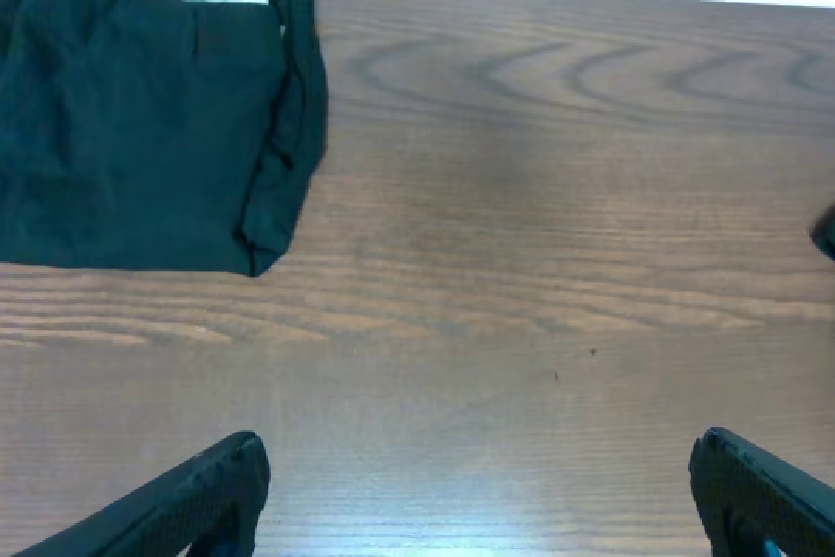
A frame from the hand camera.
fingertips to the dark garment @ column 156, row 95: 17.2 inches
